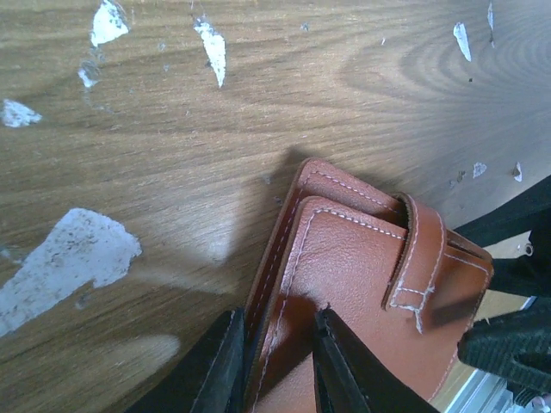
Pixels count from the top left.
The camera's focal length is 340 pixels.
### How far is the card holder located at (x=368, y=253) from me, looking through this camera in centimetres? Digits only.
10.1

### How far to the side of the end effector does the card holder lie in centimetres? Digits only. Use signs: + is right.
2.7

### In the wrist camera's image, what's the vertical gap between the card holder and the gripper's pointing direction in centimetres? Digits only. Use signs: + is down.
-1.7

